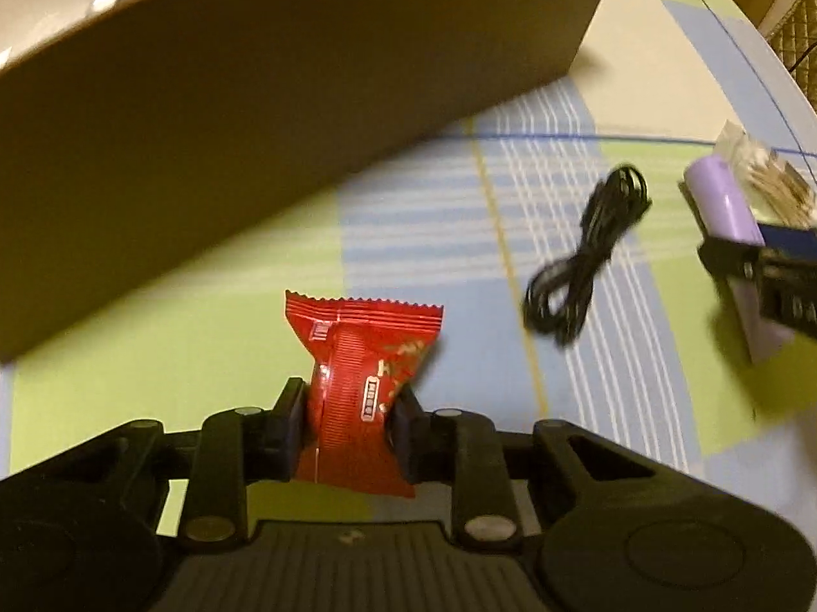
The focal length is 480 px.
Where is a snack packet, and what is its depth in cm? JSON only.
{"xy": [363, 382], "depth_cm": 13.5}
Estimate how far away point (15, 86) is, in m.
0.08
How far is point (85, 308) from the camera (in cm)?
17.3
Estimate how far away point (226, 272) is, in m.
0.19
